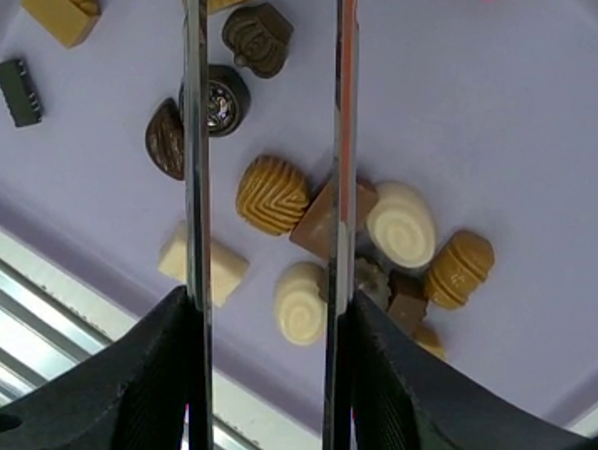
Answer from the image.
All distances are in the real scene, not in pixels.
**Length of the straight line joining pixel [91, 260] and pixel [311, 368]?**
About 115 millimetres, straight-line.

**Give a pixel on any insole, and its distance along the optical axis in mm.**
This photo doesn't show any insole.

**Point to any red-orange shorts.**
I don't see any red-orange shorts in this image.

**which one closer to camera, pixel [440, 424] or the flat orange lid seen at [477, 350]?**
There isn't a flat orange lid in this view.

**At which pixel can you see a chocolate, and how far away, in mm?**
[274, 193], 257 millimetres

